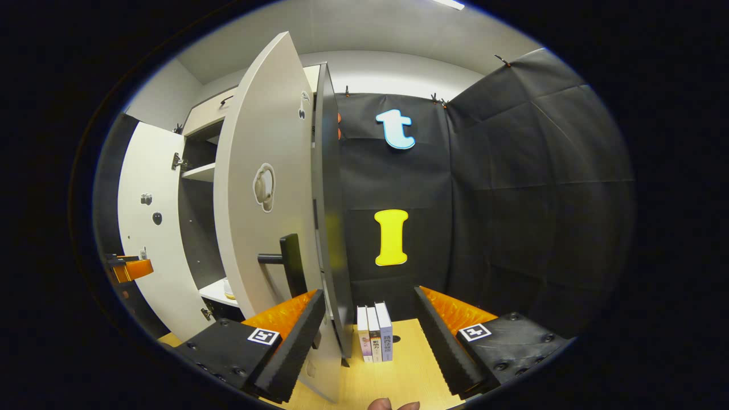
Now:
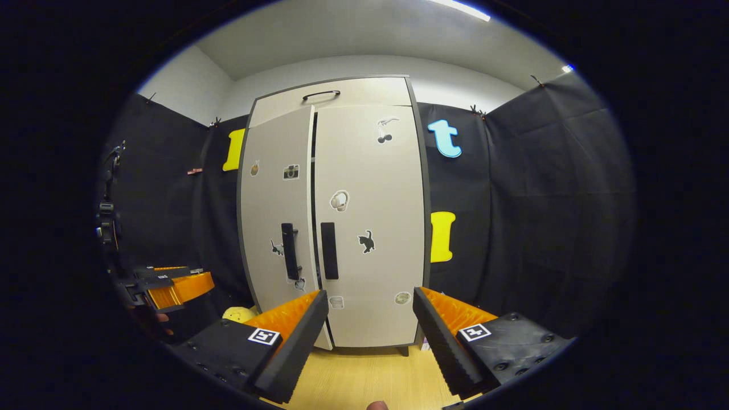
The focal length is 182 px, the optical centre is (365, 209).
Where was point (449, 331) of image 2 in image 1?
on the gripper
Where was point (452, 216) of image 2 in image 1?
[404, 214]
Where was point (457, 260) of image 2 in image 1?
[414, 263]
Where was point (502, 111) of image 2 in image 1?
[464, 97]
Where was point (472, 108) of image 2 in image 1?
[433, 97]
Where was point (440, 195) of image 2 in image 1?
[390, 191]
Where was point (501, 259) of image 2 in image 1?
[466, 261]
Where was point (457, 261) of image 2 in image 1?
[413, 264]
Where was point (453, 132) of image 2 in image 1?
[406, 122]
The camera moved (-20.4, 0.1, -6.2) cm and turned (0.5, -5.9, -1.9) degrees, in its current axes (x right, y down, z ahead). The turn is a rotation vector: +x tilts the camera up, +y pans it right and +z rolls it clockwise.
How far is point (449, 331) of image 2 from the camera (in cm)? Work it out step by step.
Same point in image 1: it moves with the camera, so can't triangulate
Depth: about 7.0 cm
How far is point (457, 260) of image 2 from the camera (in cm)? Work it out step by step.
Same point in image 1: (414, 263)
Lens distortion: too large to triangulate
Depth: about 96.8 cm
